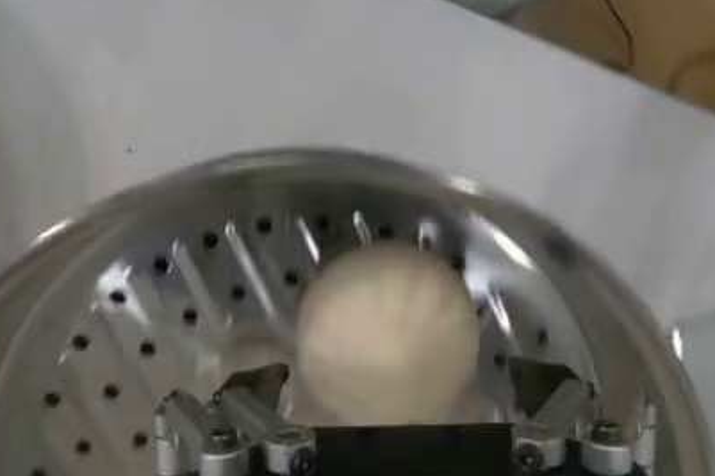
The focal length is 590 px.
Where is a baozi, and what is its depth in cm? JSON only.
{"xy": [384, 332], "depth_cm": 21.7}
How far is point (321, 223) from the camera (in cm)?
25.1
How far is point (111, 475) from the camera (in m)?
0.259
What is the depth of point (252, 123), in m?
0.381
